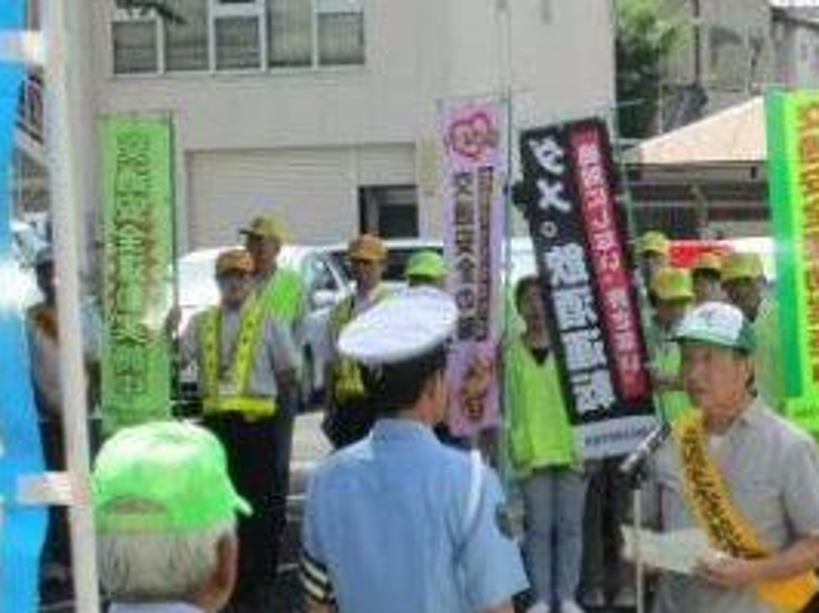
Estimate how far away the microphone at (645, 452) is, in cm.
693.8
